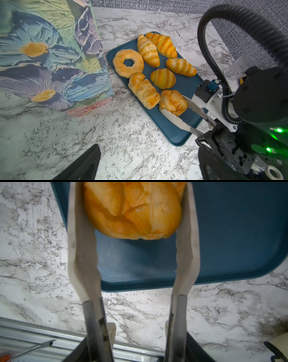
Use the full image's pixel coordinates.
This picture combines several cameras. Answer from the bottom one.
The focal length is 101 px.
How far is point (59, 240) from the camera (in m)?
0.130
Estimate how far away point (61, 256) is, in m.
0.138
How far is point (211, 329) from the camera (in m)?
0.195
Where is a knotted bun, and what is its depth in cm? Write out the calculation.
Pixel: (133, 210)
Opposite edges: (85, 211), (181, 211)
Apparent size = 181 − 85 = 96 px
Actual size ≈ 7.3 cm
Depth = focal length × actual size / apparent size = 101 × 7.3 / 96 = 7.7 cm
